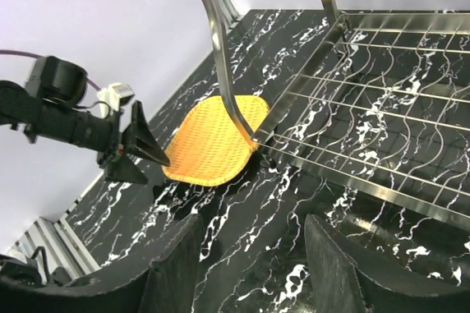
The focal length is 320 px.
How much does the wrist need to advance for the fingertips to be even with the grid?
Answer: 28.8 centimetres.
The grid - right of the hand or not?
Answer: Yes.
